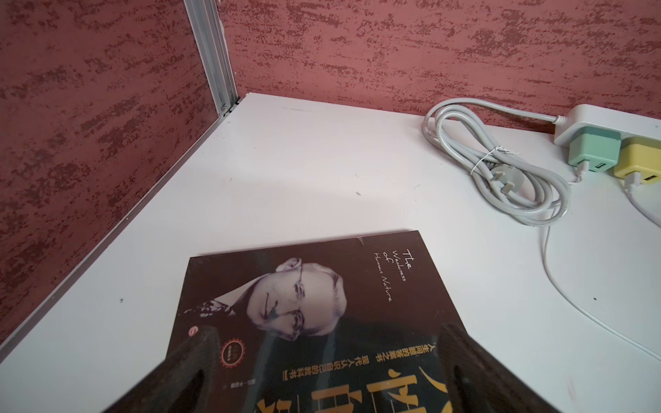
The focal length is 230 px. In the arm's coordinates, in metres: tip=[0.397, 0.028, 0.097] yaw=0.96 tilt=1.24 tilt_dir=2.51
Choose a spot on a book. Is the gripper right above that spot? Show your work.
Book: at (322, 286)
Where the gripper would land: (322, 374)
Error right in the picture: about -0.002 m
Error up in the picture: about 0.056 m
Picture right, in the arm's axes = (cos(yaw), sin(yaw)) = (cos(0.96), sin(0.96)) = (0.574, 0.819)
Picture up, in the arm's axes = (-sin(yaw), cos(yaw)) = (-0.819, 0.574)
Move = error right * picture right + error up * picture up = -0.002 * (0.574, 0.819) + 0.056 * (-0.819, 0.574) = (-0.047, 0.031) m
Goal = tip + move = (0.397, 0.028) + (-0.047, 0.031) = (0.350, 0.059) m
Length of the move = sqrt((-0.047)^2 + 0.031^2) = 0.056 m
Lined up (within 0.02 m)? 0.056 >= 0.02, so no
